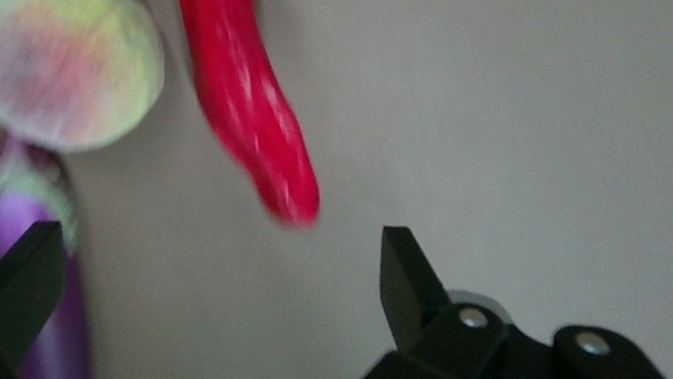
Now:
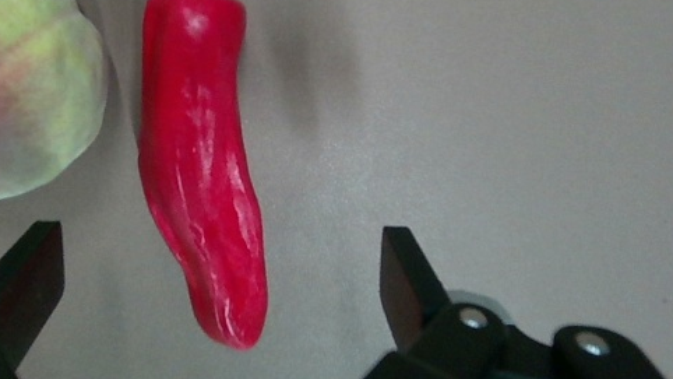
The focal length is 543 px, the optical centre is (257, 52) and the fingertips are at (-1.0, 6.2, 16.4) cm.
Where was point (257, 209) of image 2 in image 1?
[293, 115]
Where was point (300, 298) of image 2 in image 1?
[346, 186]
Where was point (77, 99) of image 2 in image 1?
[144, 57]
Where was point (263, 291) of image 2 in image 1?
[311, 176]
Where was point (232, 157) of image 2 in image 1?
[265, 80]
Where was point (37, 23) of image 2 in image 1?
[104, 9]
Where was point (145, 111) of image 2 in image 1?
[194, 57]
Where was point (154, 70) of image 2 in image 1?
[194, 27]
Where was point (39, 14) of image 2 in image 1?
[105, 3]
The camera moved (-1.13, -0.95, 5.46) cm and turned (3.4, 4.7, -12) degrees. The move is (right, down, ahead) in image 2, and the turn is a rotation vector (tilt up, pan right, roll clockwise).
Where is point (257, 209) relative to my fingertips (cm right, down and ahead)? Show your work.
Same point in image 1: (293, 115)
Lens distortion: small
Corrected for the turn = (293, 115) rotated by (-3.4, -4.7, 12) degrees = (231, 149)
Parallax in y = 149 - 209 = -60 px
Pixels from centre = 149 - 52 = 97 px
Depth = (focal length × move down - pixels from centre × move ahead) / parallax = (543 × (-0.95) - 97 × 5.46) / (-60) = (-515.85 - 529.62) / (-60) = -1045.47 / (-60) = 17.4 cm
Right of the camera = (x - centre x) × depth / focal length = (257 - 257) × 17.4 / 543 = 0.0 cm
Down from the camera = (y - centre y) × depth / focal length = (209 - 52) × 17.4 / 543 = 5.0 cm
From the fingertips = (right, down, depth) - fingertips = (0.0, 5.0, 17.4) - (-1.0, 6.2, 16.4) = (1.0, -1.2, 1.0) cm
Would the fingertips close on that exact spot? maybe
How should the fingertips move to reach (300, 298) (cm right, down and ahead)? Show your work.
Same point in image 1: (346, 186)
Lens distortion: small
Corrected for the turn = (346, 186) rotated by (-3.4, -4.7, 12) degrees = (269, 230)
Parallax in y = 230 - 298 = -68 px
Pixels from centre = 230 - 52 = 178 px
Depth = (focal length × move down - pixels from centre × move ahead) / parallax = (543 × (-0.95) - 178 × 5.46) / (-68) = (-515.85 - 971.88) / (-68) = -1487.73 / (-68) = 21.9 cm
Right of the camera = (x - centre x) × depth / focal length = (300 - 257) × 21.9 / 543 = 1.7 cm
Down from the camera = (y - centre y) × depth / focal length = (298 - 52) × 21.9 / 543 = 9.9 cm
From the fingertips = (right, down, depth) - fingertips = (1.7, 9.9, 21.9) - (-1.0, 6.2, 16.4) = (2.7, 3.7, 5.5) cm
Would the fingertips close on that exact spot? no
